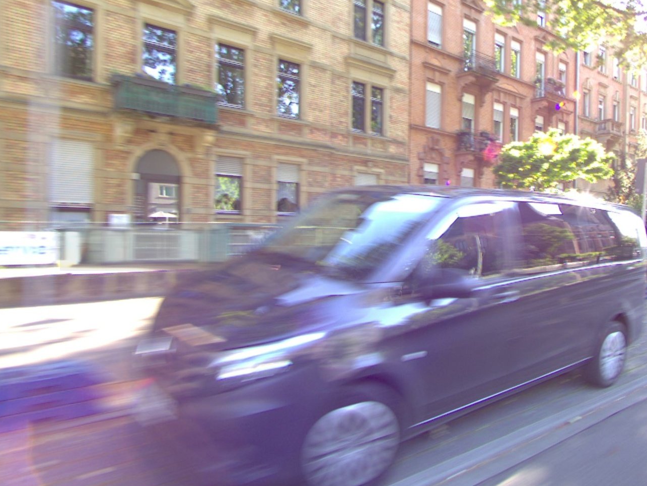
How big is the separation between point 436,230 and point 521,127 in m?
26.5

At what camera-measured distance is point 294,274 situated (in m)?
3.20

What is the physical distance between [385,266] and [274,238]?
149cm

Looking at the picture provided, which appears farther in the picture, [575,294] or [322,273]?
[575,294]

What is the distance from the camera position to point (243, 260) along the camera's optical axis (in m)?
3.65

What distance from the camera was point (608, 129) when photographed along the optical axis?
31.4 metres

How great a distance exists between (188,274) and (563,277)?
295cm

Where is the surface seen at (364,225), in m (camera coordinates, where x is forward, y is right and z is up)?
(4.98, 0.42, 0.17)

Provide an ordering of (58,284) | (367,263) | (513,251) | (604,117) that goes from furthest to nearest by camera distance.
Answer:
(604,117) → (58,284) → (513,251) → (367,263)

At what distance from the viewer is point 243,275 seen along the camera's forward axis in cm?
321

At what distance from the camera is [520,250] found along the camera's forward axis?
12.8ft

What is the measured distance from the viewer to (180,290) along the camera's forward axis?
3322 mm

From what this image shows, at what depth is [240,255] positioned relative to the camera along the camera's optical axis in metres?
3.87

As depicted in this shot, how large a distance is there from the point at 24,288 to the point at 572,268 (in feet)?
26.0

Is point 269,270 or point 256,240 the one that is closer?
point 269,270

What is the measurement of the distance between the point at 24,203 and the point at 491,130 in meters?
19.1

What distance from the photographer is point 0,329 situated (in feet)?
21.4

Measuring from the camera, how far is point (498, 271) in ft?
12.2

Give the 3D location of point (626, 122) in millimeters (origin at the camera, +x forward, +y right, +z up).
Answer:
(34449, 22032, 8424)

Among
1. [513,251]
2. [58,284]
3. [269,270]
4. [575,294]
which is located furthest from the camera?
[58,284]

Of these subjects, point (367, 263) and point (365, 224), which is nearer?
point (367, 263)

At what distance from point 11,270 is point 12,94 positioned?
6428mm

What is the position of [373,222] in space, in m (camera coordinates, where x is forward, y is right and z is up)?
(4.95, 0.50, 0.20)
